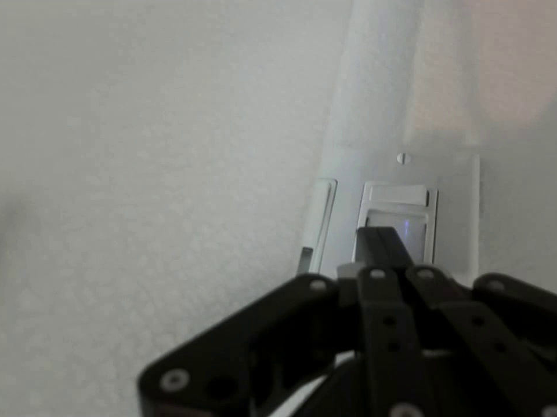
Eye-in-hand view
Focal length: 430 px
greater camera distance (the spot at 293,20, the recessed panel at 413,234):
The spot at 293,20
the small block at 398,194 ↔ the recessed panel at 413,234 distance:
0.8 inches
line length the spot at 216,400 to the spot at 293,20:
8.0 inches
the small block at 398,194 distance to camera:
7.5 inches
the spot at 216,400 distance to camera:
3.4 inches
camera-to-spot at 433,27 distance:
8.4 inches
